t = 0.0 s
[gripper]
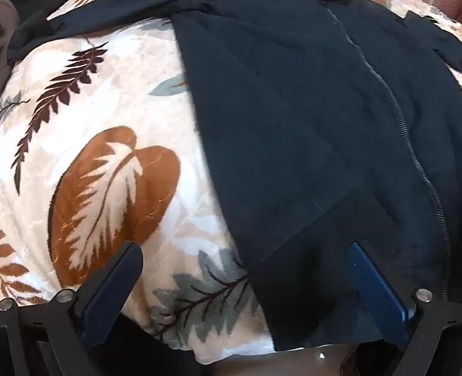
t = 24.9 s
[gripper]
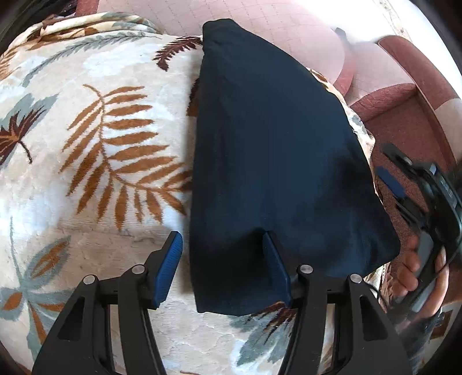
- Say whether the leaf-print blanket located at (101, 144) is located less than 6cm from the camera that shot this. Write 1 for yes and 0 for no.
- 0
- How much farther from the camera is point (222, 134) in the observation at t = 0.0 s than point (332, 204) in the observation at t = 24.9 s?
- 4.6cm
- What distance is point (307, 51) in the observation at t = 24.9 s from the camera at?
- Approximately 29.0cm
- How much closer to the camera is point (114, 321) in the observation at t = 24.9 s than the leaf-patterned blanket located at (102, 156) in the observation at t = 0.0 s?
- 10.3cm
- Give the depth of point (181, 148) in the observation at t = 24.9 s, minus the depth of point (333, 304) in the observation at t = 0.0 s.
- 3.6cm
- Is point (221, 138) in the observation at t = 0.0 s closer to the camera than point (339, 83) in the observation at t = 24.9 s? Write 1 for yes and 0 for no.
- 1
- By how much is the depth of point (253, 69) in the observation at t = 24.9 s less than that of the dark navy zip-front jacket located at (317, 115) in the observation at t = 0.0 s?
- 4.0cm
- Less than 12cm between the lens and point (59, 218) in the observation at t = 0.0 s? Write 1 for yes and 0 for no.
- 0
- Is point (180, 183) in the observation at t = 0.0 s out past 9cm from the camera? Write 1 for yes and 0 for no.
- 1
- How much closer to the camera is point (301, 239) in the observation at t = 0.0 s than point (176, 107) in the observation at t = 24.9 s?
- 3.7cm
